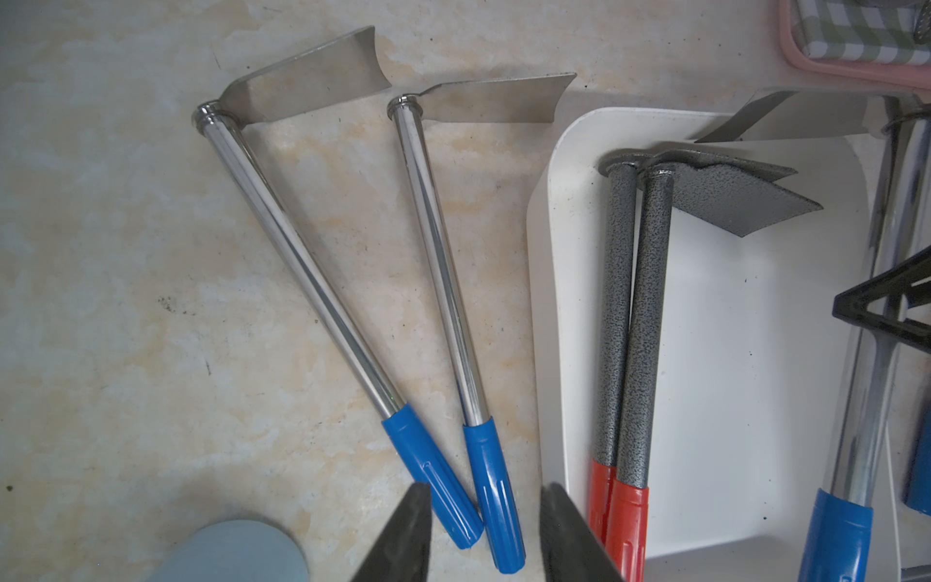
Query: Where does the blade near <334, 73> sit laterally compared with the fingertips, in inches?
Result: 3.9 in left
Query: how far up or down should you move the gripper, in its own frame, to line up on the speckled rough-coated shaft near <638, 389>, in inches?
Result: 3.0 in down
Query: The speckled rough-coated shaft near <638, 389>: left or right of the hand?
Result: right
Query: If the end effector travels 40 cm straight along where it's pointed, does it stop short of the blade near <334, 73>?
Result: no
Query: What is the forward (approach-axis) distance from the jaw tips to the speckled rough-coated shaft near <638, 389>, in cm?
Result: 12.6 cm
